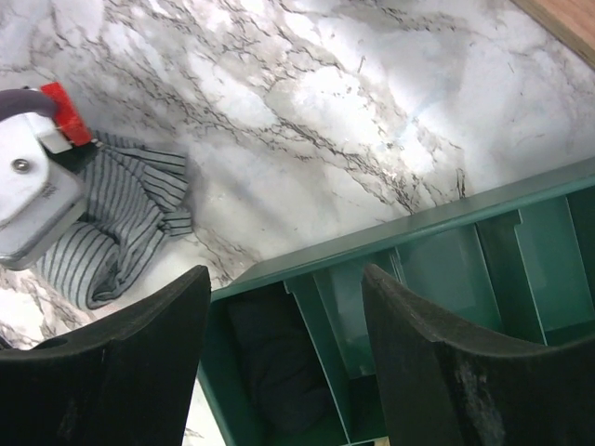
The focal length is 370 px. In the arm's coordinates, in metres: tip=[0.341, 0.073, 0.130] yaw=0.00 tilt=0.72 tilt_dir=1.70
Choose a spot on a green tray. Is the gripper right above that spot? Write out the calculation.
Green tray: at (509, 250)
Where the gripper would land: (309, 226)
Error right in the picture ≈ 0.115 m
Error up in the picture ≈ -0.003 m
Picture right, in the arm's axes = (cos(yaw), sin(yaw)) = (cos(0.00), sin(0.00)) = (1.000, 0.000)
Picture up, in the arm's axes = (-sin(yaw), cos(yaw)) = (0.000, 1.000)
Move = error right × picture right + error up × picture up = 0.115 × (1.000, 0.000) + (-0.003) × (0.000, 1.000) = (0.115, -0.003) m
Goal = tip + move = (0.341, 0.073) + (0.115, -0.003) = (0.456, 0.070) m
Distance to move = √(0.115² + (-0.003)²) = 0.115 m
Lined up (within 0.02 m)? 0.115 ≥ 0.02, so no
